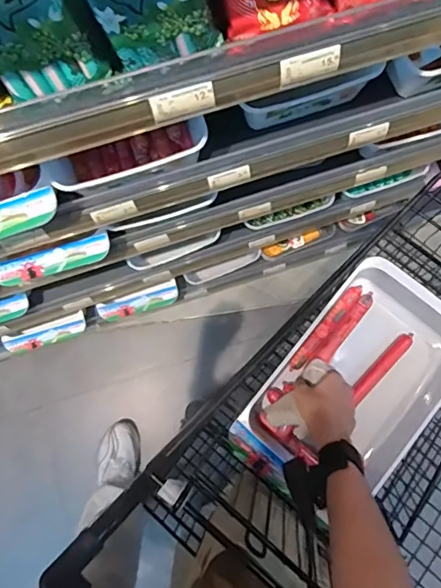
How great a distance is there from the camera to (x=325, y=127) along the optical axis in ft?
2.36

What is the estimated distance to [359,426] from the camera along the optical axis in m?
0.81

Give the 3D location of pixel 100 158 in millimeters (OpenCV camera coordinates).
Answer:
(-172, -197, 706)

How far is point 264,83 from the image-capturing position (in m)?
0.51

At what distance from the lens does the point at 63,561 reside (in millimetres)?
485

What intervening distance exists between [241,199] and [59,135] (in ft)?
1.48

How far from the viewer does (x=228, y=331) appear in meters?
1.58

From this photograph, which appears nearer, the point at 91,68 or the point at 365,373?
the point at 91,68

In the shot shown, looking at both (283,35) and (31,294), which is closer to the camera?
(283,35)

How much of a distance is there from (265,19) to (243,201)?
477 millimetres

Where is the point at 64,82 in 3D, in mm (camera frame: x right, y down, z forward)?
(-145, -200, 453)

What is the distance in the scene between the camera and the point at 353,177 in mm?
964

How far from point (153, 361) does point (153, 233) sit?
740mm

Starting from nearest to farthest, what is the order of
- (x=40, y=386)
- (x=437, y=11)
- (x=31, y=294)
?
(x=437, y=11), (x=31, y=294), (x=40, y=386)

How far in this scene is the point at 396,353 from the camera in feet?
2.56

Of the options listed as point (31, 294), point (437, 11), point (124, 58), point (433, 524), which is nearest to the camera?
point (124, 58)

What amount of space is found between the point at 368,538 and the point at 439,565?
40.3 cm

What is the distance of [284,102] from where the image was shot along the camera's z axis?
0.64 meters

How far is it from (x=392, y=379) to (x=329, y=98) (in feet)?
1.50

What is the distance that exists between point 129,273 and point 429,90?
728mm

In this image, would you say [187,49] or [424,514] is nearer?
[187,49]

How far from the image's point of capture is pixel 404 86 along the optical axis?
0.69 meters

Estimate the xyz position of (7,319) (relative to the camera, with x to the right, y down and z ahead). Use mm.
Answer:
(-480, 52, 1156)
